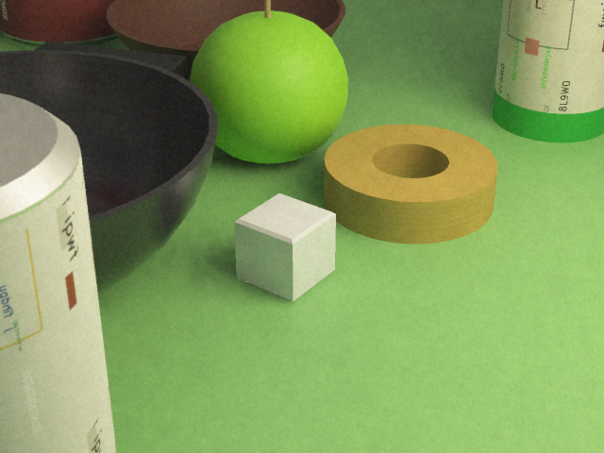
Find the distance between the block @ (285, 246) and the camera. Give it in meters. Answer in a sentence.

I'd estimate 0.369 m.

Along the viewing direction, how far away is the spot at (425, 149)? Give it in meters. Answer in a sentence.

It's 0.449 m away.

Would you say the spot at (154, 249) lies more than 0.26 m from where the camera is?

yes

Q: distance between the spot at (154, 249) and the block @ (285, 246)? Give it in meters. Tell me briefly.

Just about 0.046 m.

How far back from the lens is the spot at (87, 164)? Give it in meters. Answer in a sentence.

I'd estimate 0.438 m.

